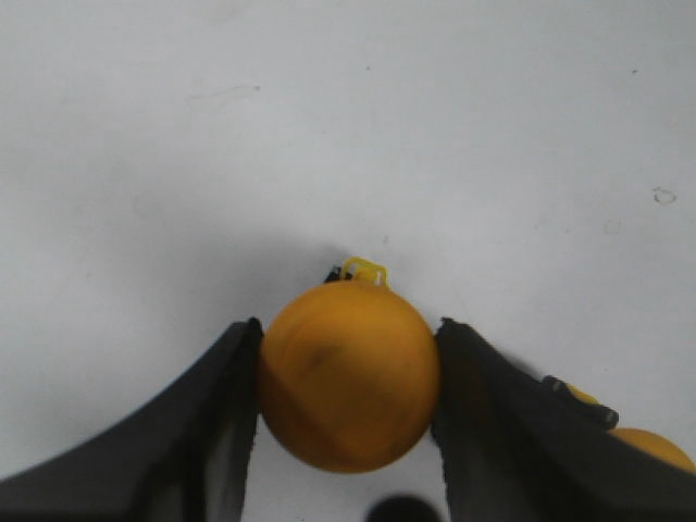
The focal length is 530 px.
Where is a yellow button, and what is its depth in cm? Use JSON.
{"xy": [349, 376], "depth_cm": 11.0}
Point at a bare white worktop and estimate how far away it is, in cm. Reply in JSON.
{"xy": [349, 132], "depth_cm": 18.8}
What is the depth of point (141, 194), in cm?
17.9
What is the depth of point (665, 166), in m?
0.202
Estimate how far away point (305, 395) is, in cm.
11.0
